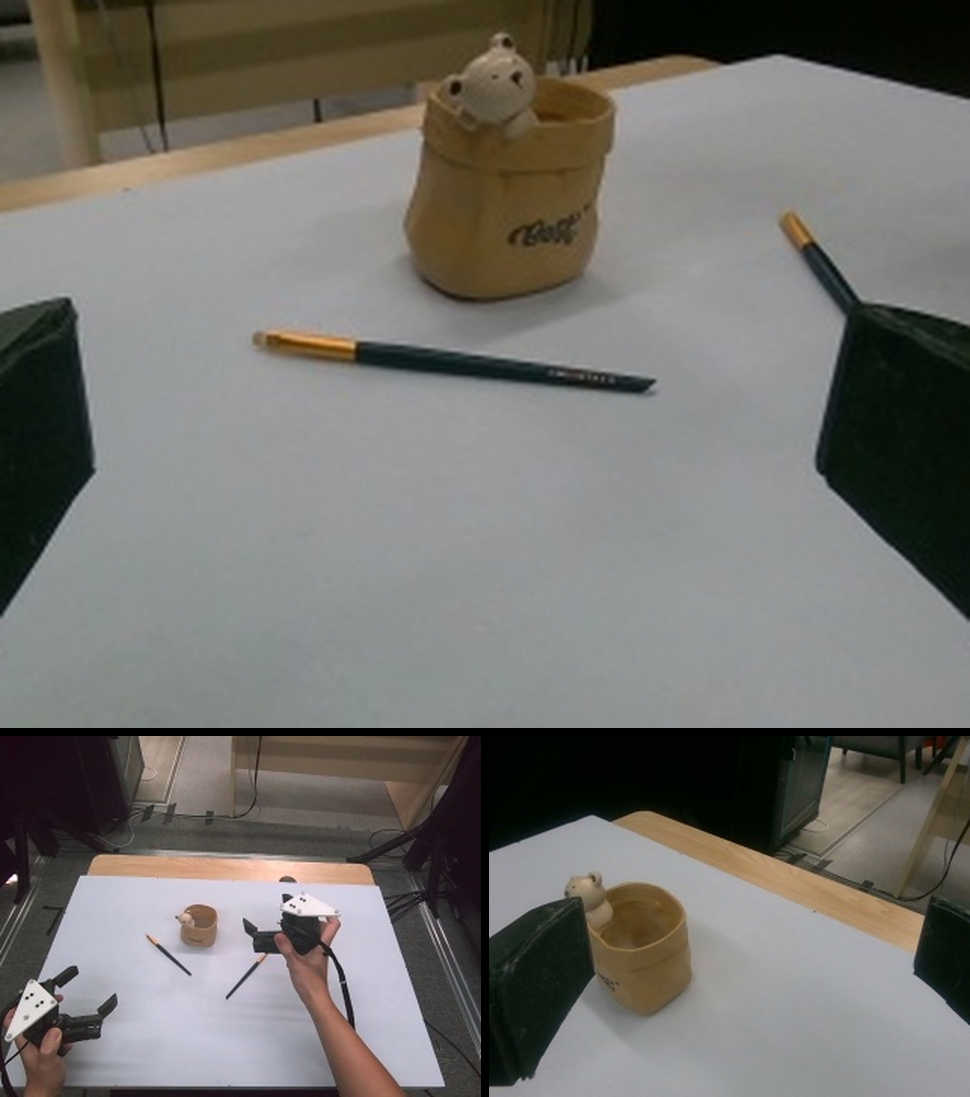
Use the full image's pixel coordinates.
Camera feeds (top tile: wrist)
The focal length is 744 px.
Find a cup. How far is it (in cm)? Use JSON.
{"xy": [511, 189], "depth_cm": 28.9}
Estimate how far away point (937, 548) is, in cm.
7.6
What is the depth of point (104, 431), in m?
0.25
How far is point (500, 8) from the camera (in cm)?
186.1
